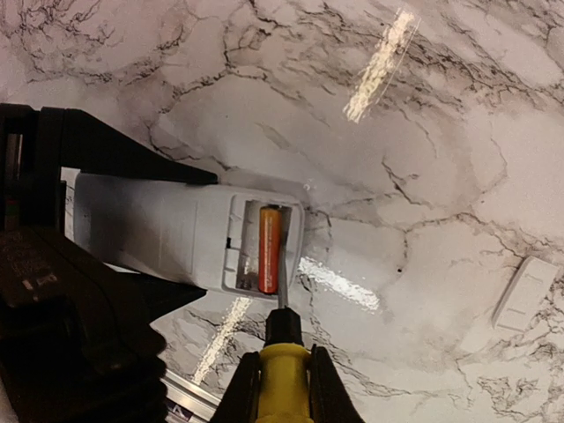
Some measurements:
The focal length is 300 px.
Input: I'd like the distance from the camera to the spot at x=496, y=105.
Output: 12.0 cm
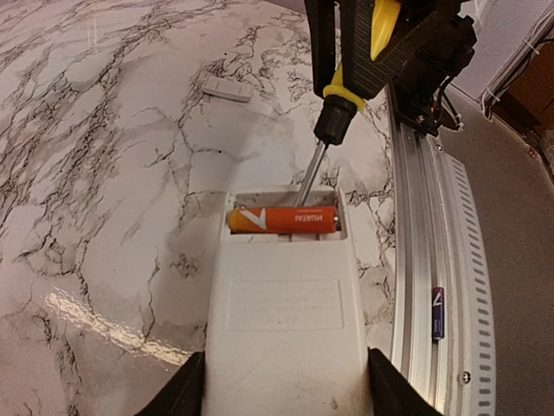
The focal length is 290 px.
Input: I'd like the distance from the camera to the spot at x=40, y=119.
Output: 18.5 cm
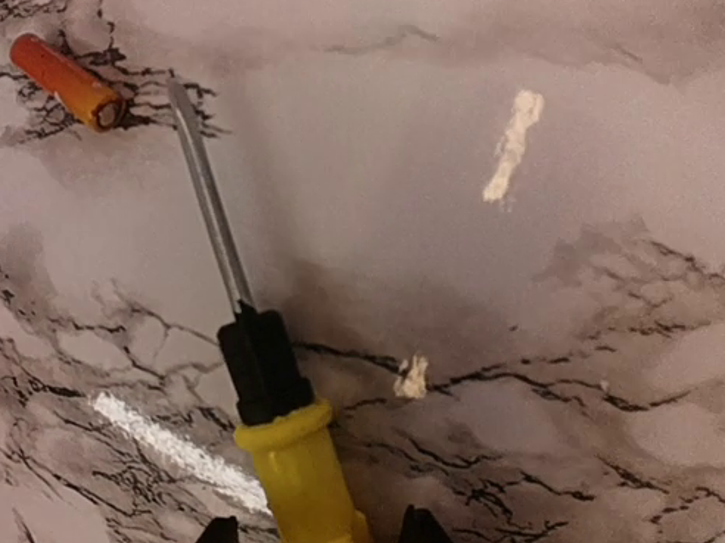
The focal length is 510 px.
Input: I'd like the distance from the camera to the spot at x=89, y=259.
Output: 11.0 cm
